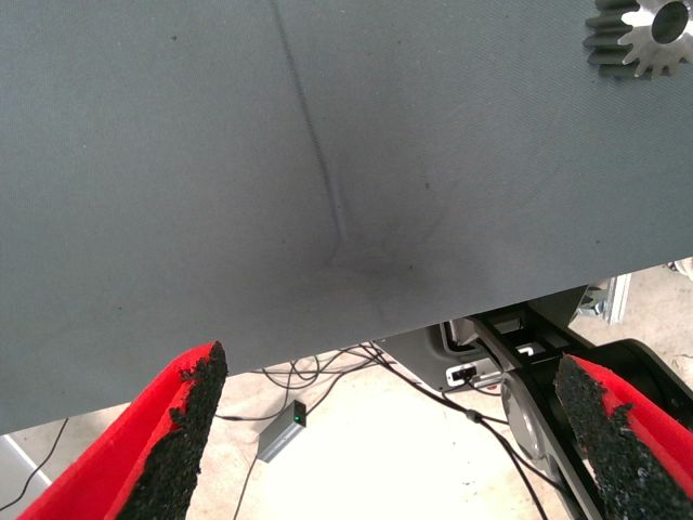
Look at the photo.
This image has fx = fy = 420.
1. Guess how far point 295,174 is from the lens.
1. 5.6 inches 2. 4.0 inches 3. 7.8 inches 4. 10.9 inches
3. 7.8 inches
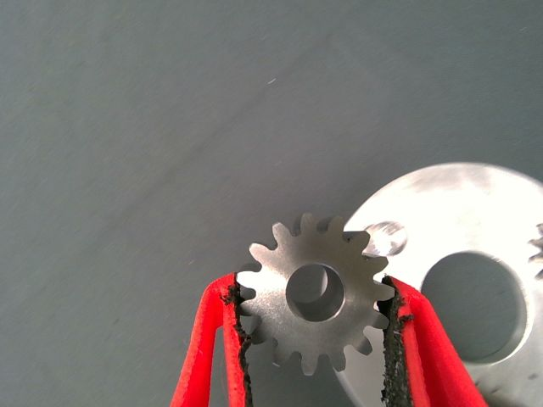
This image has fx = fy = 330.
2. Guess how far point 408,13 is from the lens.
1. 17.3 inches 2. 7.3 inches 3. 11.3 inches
2. 7.3 inches
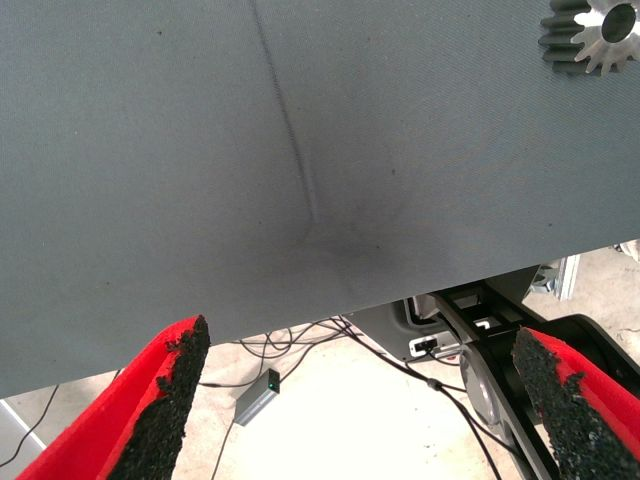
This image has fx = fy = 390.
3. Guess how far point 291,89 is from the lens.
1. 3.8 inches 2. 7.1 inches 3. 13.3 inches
2. 7.1 inches
